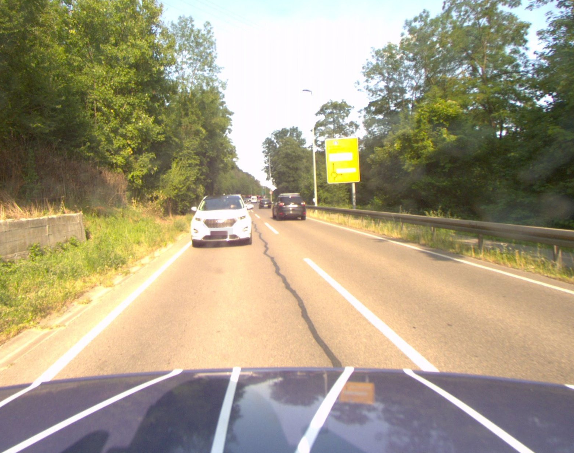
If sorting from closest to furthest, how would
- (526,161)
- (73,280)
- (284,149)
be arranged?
1. (73,280)
2. (526,161)
3. (284,149)

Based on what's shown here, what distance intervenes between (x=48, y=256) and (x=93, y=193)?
18.8 ft

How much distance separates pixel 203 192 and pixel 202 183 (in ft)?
4.99

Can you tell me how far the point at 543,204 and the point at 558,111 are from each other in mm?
3715

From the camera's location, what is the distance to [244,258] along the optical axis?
8967mm

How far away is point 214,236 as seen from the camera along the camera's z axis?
9772 millimetres

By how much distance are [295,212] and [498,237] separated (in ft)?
35.3

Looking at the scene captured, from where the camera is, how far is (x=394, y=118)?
34.9 m

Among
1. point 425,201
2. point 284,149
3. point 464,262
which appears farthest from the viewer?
point 284,149

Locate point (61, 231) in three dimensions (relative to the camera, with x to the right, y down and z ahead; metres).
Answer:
(-5.96, 0.16, 7.98)

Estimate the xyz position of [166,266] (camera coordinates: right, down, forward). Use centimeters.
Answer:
(-308, 101, 809)

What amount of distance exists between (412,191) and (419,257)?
35.5 feet

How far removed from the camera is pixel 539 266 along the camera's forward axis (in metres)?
7.34

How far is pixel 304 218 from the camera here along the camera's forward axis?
18.2 metres

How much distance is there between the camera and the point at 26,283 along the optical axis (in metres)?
5.47

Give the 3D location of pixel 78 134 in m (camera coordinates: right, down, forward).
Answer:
(-8.99, -3.93, 12.83)

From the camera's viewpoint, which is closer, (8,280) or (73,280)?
(8,280)

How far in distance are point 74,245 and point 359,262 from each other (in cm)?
763

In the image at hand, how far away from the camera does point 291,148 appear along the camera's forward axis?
2693 inches

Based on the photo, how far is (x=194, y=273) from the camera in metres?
7.42

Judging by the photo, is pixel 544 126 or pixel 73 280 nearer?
pixel 73 280

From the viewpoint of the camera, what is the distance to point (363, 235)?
14.1m

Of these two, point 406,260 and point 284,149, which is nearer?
point 406,260
